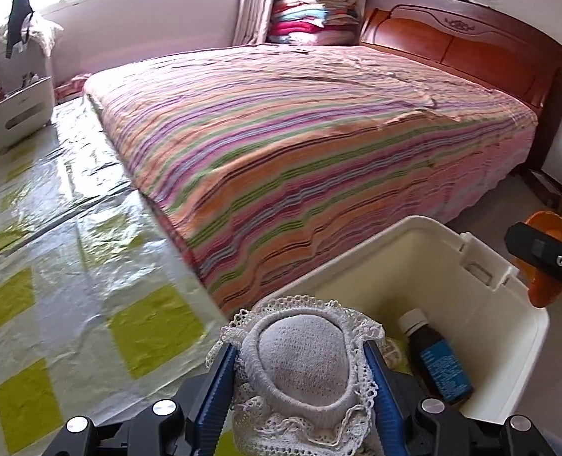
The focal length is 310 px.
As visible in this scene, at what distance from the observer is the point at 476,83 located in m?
1.527

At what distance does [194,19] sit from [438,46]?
2014 mm

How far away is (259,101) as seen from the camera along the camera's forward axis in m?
0.521

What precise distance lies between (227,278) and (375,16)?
2.564 metres

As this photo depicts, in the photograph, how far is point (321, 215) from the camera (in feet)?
1.426

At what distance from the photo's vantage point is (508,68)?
1336mm

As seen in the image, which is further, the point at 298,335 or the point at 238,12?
the point at 238,12

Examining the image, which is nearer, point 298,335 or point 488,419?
point 298,335

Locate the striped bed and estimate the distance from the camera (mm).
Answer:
(323, 140), 407 mm

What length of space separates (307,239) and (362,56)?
59.13 inches

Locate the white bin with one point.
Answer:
(524,331)

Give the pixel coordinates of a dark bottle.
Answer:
(437,360)

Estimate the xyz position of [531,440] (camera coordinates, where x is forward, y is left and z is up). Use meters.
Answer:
(0.044, -0.064, -0.052)

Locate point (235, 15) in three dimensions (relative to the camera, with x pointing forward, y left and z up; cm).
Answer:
(241.9, 45.4, 205.9)

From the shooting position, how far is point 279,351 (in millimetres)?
107

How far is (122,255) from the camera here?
230mm

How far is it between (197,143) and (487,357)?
425 mm

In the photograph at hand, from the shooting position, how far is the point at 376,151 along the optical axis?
473 mm

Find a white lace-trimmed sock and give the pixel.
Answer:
[305, 384]

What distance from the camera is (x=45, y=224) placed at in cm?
26.4

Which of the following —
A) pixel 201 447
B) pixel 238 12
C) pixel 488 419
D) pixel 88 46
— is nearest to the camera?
pixel 201 447
